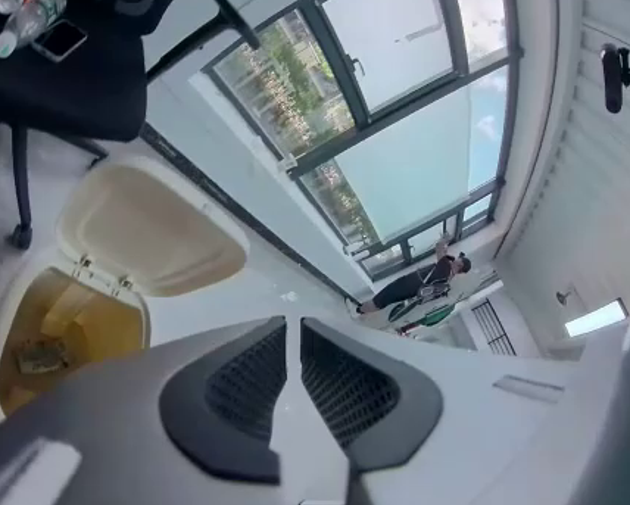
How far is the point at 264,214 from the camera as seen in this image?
55.71 inches

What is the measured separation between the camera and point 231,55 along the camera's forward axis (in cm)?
81.4

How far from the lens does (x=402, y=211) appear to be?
90.62 inches

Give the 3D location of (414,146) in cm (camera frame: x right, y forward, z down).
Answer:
(82.9, 161.0, -83.2)

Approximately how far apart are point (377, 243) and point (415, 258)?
3.511 ft

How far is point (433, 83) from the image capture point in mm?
1158

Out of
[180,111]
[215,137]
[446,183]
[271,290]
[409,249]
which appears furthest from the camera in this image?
[409,249]

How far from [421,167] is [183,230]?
2.100 metres

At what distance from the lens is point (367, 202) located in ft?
6.755

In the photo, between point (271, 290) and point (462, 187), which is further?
point (462, 187)

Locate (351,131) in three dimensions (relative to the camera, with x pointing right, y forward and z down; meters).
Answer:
(0.261, 1.362, -0.810)

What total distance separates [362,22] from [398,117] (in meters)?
0.645

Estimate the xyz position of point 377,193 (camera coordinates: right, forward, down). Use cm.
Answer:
(58.8, 198.6, -53.3)

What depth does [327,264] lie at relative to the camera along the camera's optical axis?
2.176 metres

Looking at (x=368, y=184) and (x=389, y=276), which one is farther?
(x=389, y=276)

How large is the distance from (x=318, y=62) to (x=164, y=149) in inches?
38.12

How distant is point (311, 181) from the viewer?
1.686 metres

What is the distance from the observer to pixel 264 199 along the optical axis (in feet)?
4.292

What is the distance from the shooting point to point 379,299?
9.071 ft

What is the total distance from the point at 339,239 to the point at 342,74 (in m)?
1.577

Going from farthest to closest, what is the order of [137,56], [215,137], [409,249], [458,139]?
[409,249] → [458,139] → [215,137] → [137,56]

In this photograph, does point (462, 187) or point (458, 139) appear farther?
point (462, 187)

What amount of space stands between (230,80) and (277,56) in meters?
0.292
